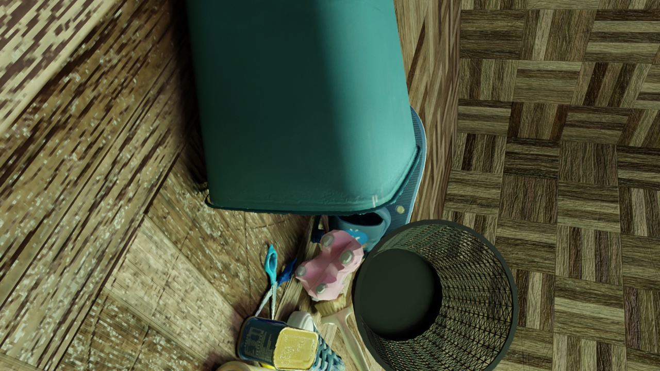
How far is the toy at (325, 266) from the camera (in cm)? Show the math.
Opposite edges: (354, 237), (308, 294)
True size across the view ≈ 11.5 cm
Size in the image = √((354 − 308)² + (294 − 237)²) = 73 px
Focal length ≈ 470 px
Distance from the camera = focal length × true size / size in the image = 470 × 11.5 / 73 = 74.0 cm
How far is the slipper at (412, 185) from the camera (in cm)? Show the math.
Opposite edges: (414, 109), (384, 236)
True size across the view ≈ 23.5 cm
Size in the image = √((414 − 384)² + (236 − 109)²) = 130 px
Distance from the camera = focal length × true size / size in the image = 470 × 23.5 / 130 = 85.0 cm
